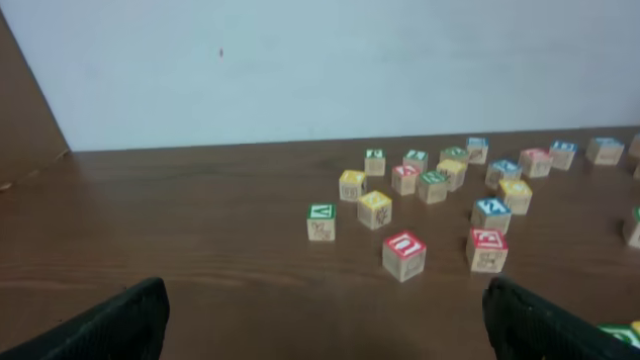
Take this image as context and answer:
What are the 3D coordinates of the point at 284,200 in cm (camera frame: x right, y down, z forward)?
(-4.8, 2.8, 45.1)

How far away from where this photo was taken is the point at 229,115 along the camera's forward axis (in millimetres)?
612

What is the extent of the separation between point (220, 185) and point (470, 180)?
366 mm

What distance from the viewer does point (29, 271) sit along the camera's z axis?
1.192 ft

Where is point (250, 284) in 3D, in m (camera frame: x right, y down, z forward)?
(-0.069, 0.103, 0.324)

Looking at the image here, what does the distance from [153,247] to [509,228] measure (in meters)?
0.412

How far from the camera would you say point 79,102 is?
2.018 feet

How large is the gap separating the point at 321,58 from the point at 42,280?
47.7 centimetres

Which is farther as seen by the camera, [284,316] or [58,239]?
[58,239]

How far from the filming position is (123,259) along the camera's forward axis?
37.0cm

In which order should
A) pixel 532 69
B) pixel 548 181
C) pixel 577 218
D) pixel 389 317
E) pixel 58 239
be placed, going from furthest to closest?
pixel 532 69 > pixel 548 181 > pixel 58 239 > pixel 577 218 > pixel 389 317

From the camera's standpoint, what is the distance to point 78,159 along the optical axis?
63.1 centimetres

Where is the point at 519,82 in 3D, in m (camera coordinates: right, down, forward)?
(0.343, -0.168, 0.557)

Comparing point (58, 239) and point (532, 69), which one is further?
point (532, 69)

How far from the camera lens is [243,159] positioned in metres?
0.574

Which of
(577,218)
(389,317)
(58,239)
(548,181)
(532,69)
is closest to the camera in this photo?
(389,317)

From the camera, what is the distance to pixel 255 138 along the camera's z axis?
632 mm

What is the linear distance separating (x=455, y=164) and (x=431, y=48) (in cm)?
21.7

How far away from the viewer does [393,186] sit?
0.456 m

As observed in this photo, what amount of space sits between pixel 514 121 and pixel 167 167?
24.64 inches

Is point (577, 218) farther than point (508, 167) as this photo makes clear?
No

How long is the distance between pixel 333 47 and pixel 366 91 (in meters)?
0.095

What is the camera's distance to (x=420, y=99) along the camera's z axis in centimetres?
58.1
